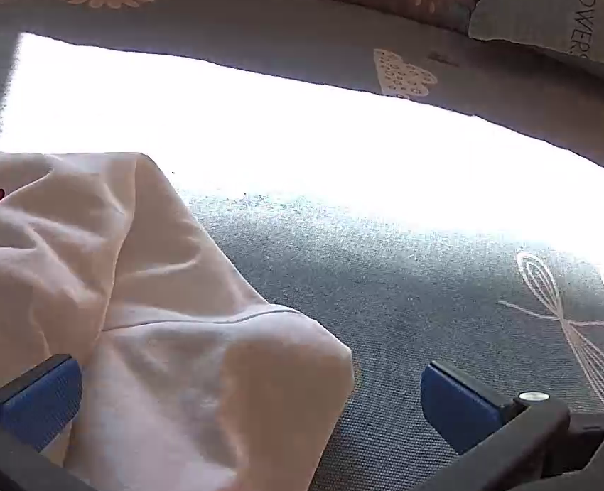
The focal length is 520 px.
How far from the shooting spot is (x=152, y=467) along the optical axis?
0.522 feet

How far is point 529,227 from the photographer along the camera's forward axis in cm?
36.4

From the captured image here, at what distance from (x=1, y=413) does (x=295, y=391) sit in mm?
130

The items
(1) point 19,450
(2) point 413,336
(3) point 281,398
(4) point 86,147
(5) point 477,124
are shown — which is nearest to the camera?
(1) point 19,450

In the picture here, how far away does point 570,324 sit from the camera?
295mm

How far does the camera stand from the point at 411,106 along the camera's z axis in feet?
1.559

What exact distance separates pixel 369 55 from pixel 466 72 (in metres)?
0.121

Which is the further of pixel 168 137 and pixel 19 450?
pixel 168 137

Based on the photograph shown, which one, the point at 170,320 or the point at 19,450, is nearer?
the point at 19,450

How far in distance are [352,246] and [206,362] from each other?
14.1 centimetres

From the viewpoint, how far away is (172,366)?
0.192 m

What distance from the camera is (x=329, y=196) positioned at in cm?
34.6

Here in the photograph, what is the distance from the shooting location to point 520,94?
0.561 meters

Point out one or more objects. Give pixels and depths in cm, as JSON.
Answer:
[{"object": "bed", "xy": [343, 249], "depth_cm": 31.0}, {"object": "crumpled white garment", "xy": [23, 285], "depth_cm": 16.4}, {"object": "pillow", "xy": [592, 22], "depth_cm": 58.3}]

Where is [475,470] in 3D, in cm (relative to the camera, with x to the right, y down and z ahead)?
(2.6, 3.2, 7.0)

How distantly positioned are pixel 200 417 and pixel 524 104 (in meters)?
0.507

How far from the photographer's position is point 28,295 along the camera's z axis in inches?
6.47

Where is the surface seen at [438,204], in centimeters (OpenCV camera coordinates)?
(9.5, -2.8, 36.2)
